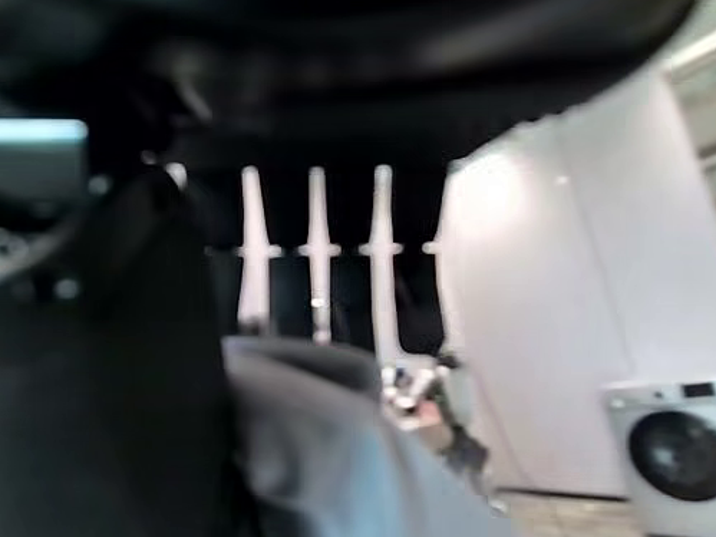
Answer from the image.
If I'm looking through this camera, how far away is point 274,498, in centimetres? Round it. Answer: 8 cm.
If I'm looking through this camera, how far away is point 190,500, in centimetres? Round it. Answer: 7 cm.
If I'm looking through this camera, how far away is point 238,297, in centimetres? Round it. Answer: 10 cm.
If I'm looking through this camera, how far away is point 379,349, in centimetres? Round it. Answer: 11 cm.
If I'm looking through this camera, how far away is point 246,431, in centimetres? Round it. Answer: 8 cm.
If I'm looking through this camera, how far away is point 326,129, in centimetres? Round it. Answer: 7 cm.
